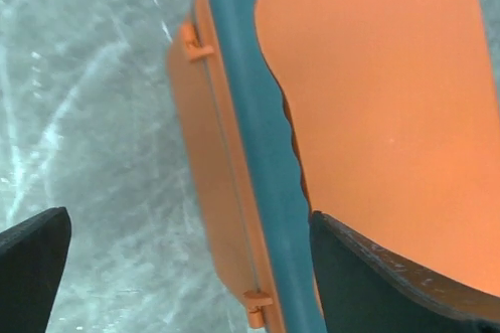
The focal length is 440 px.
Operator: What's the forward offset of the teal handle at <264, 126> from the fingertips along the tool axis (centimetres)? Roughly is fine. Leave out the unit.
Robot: 6
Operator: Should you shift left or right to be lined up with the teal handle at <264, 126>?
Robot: right
